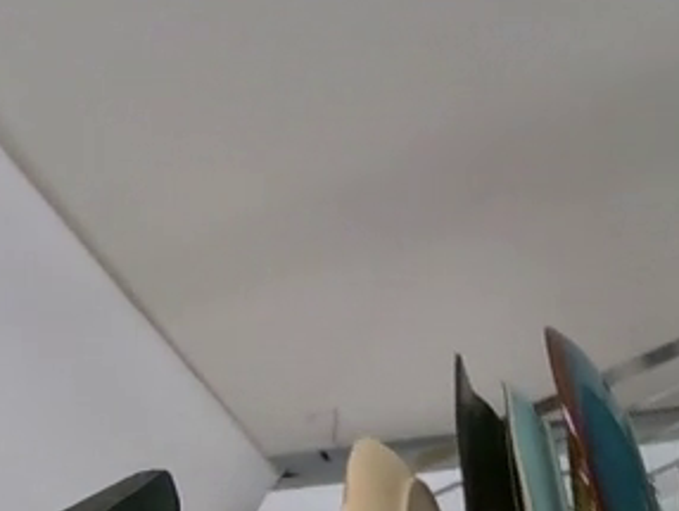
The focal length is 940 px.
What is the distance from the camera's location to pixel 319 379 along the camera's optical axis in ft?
3.031

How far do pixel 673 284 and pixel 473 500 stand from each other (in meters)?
0.316

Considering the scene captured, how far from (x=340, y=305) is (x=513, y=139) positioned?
24.7cm

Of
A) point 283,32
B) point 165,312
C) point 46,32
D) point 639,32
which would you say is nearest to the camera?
point 639,32

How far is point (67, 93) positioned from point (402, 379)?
14.97 inches

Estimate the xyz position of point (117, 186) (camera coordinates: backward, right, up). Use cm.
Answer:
(-88.7, -19.6, 5.9)

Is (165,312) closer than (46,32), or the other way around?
(46,32)

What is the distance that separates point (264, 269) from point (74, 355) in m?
0.196

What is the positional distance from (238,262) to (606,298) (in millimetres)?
337

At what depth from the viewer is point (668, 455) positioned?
0.710m

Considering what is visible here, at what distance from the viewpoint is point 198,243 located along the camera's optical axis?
0.884 meters

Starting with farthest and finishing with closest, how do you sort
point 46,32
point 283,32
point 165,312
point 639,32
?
point 165,312 > point 46,32 > point 283,32 > point 639,32

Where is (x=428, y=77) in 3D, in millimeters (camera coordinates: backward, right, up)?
(-686, 65, 126)

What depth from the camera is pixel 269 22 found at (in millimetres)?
719

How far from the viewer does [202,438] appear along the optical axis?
38.56 inches

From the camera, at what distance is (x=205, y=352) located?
3.188 feet

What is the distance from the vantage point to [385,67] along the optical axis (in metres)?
0.698

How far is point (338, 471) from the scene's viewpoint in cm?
97.0

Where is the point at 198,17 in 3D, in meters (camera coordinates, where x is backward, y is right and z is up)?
(-0.744, -0.102, 0.175)

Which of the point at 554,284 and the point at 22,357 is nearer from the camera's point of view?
the point at 554,284

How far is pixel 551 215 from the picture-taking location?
704 mm

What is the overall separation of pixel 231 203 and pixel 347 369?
191mm
